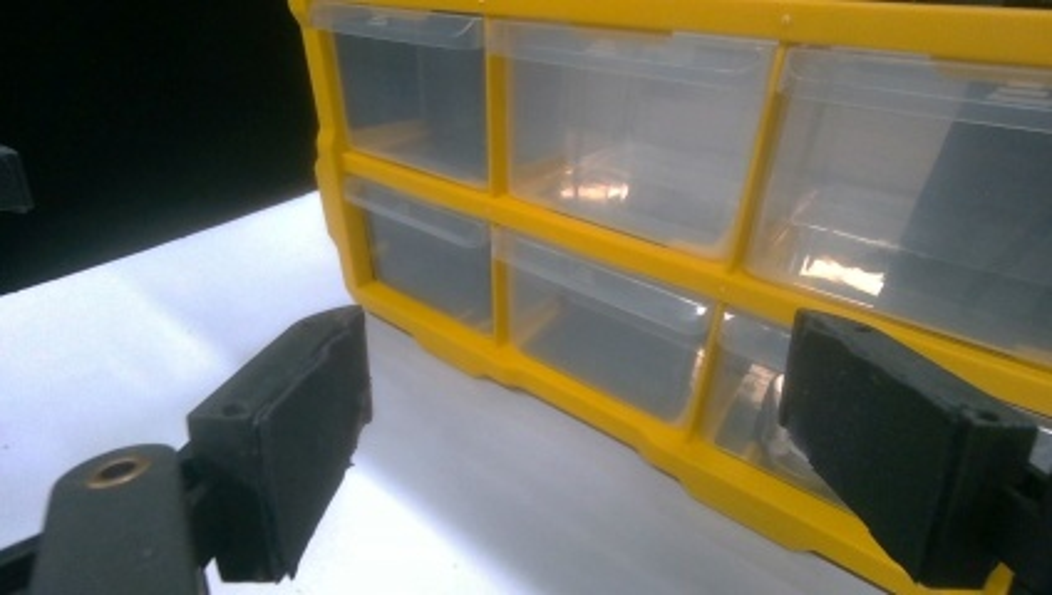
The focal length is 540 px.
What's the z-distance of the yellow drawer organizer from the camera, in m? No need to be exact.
approx. 0.24 metres

